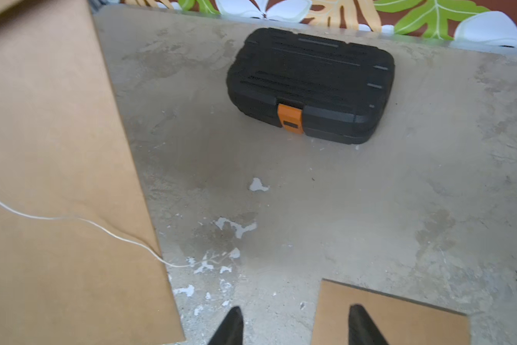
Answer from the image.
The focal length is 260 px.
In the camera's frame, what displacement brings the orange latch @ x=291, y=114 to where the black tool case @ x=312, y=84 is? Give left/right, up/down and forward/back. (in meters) Right 0.030 metres, up 0.043 metres, forward 0.002 metres.
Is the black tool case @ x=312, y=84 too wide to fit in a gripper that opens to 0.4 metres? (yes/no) No.
